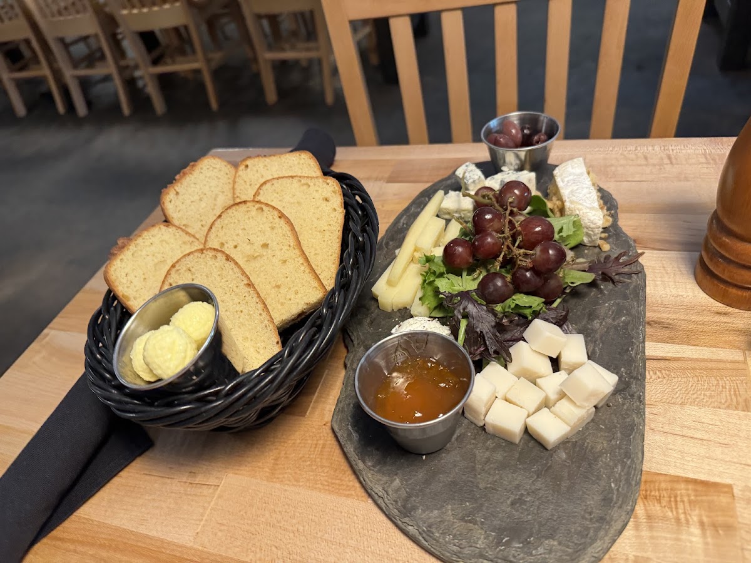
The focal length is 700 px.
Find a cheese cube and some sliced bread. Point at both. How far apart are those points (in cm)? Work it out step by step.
Cheese cube: pixel (586, 386), depth ~ 44.8 cm
Sliced bread: pixel (233, 305), depth ~ 51.2 cm
Gap in the image plane ~ 24.3 cm
Depth gap = 51.2 - 44.8 = 6.4 cm
Straight-line distance = sqrt(gap in the image plane**2 + depth gap**2) = sqrt(24.3**2 + 6.4**2) = 25.1 cm
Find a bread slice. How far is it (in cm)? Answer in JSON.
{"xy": [270, 258], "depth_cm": 54.1}
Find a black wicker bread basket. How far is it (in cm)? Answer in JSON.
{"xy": [224, 381], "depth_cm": 46.0}
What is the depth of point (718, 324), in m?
0.507
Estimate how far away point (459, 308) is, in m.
0.526
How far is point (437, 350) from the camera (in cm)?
48.3
